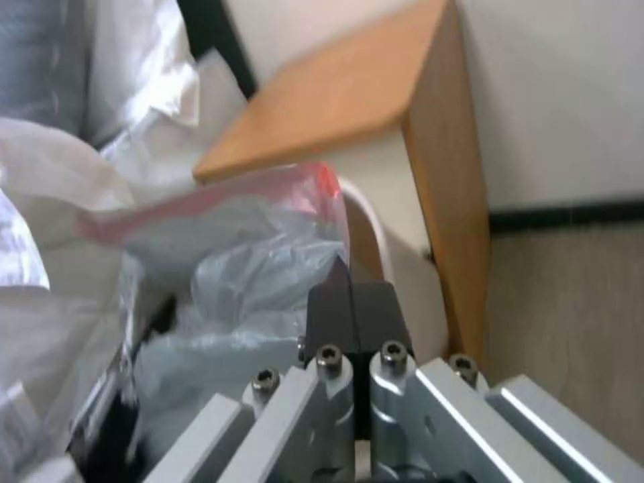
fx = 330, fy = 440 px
(1) How far away does the point at (x=43, y=435) sit from the point where this was shot?
A: 29.9 inches
B: 15.5 inches
Solution: B
(2) From the camera's point of view, is the point at (x=97, y=85) or the point at (x=410, y=123) farther away?
A: the point at (x=97, y=85)
B: the point at (x=410, y=123)
Solution: A
(3) Is the point at (x=201, y=76) or the point at (x=34, y=306) the nearer one?
A: the point at (x=201, y=76)
B: the point at (x=34, y=306)
Solution: B
(4) Tell me the distance between the point at (x=34, y=306) and the point at (x=41, y=376).
A: 0.7 inches
B: 1.1 inches
C: 1.7 inches
D: 2.5 inches
Solution: D
